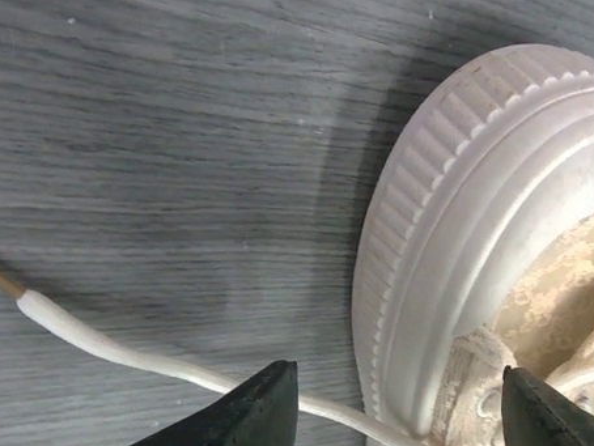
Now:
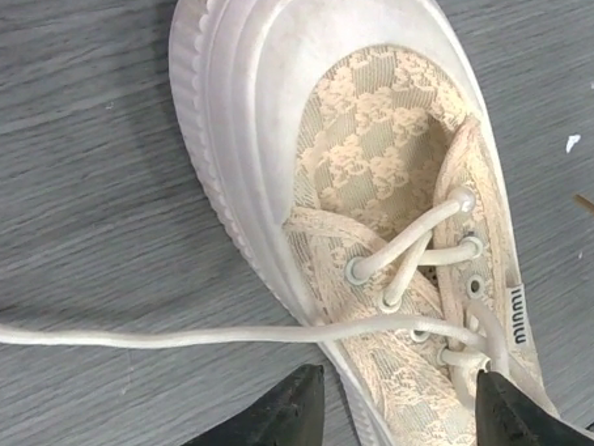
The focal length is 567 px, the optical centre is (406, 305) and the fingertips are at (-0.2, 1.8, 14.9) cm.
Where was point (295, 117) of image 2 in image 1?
[538, 248]
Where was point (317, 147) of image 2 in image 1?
[523, 274]
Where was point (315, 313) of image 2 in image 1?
[429, 431]
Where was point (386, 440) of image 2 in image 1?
out of view
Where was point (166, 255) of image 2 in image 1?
[281, 298]
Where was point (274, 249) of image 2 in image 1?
[432, 354]
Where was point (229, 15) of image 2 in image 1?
[532, 124]
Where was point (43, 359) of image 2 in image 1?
[97, 362]
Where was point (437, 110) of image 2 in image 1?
out of view
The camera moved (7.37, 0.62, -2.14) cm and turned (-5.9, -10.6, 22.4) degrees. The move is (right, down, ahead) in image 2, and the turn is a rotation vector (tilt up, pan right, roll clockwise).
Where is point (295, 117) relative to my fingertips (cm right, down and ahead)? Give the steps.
Match in image 1: (538, 248)
Lens distortion: small
With the camera's turn undone = (538, 248) rotated by (5.9, 10.6, -22.4) degrees = (609, 113)
Parallax in x = 609 - 295 = 314 px
Pixels from centre = 609 - 406 = 203 px
Depth = (focal length * move right - pixels from centre * move ahead) / parallax = (567 * 7.37 - 203 * (-2.14)) / 314 = (4178.79 - (-434.42)) / 314 = 4613.21 / 314 = 14.7 cm
Right of the camera = (x - centre x) * depth / focal length = (295 - 406) * 14.7 / 567 = -2.9 cm
Down from the camera = (y - centre y) * depth / focal length = (117 - 305) * 14.7 / 567 = -4.9 cm
Offset = (right, down, depth) - fingertips = (-2.9, -4.9, 14.7) - (-0.2, 1.8, 14.9) = (-2.7, -6.7, -0.2) cm
If I closed now, would that point be between the fingertips? no
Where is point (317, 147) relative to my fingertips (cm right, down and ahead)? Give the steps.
Match in image 1: (523, 274)
Lens distortion: small
With the camera's turn undone = (523, 274) rotated by (5.9, 10.6, -22.4) degrees = (604, 146)
Parallax in x = 604 - 317 = 287 px
Pixels from centre = 604 - 406 = 198 px
Depth = (focal length * move right - pixels from centre * move ahead) / parallax = (567 * 7.37 - 198 * (-2.14)) / 287 = (4178.79 - (-423.72)) / 287 = 4602.51 / 287 = 16.0 cm
Right of the camera = (x - centre x) * depth / focal length = (317 - 406) * 16.0 / 567 = -2.5 cm
Down from the camera = (y - centre y) * depth / focal length = (147 - 305) * 16.0 / 567 = -4.5 cm
Offset = (right, down, depth) - fingertips = (-2.5, -4.5, 16.0) - (-0.2, 1.8, 14.9) = (-2.3, -6.3, 1.1) cm
If I closed now, would that point be between the fingertips? no
